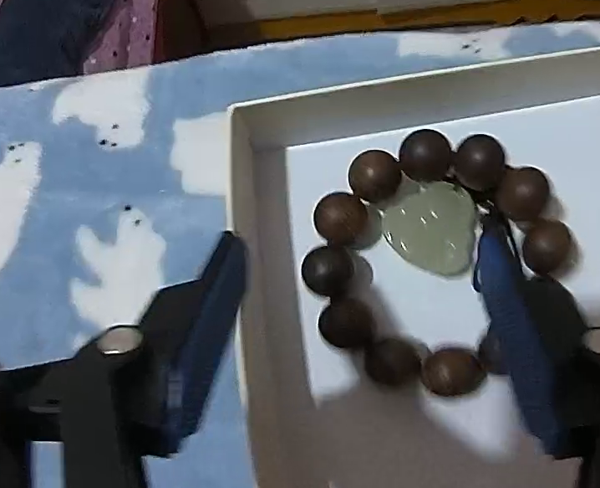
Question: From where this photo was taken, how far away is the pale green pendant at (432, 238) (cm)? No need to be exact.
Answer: Around 18 cm

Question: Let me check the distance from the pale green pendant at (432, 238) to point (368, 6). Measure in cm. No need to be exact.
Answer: Around 98 cm

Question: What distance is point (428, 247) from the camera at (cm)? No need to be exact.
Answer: Around 18 cm

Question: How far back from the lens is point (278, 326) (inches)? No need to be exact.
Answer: Around 7 in

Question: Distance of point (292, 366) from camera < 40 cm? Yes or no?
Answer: Yes

